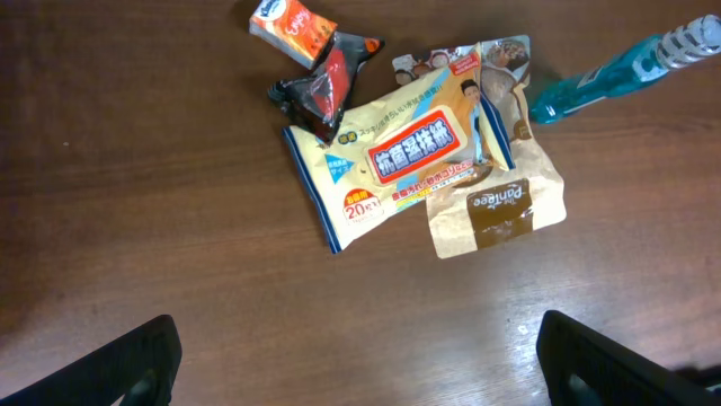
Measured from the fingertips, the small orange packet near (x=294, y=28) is 13.4 inches away.
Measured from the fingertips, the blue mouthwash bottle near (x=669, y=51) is 14.4 inches away.
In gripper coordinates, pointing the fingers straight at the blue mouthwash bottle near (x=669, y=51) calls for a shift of 10.1 inches right and 2.1 inches up.
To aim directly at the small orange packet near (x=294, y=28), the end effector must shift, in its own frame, up.
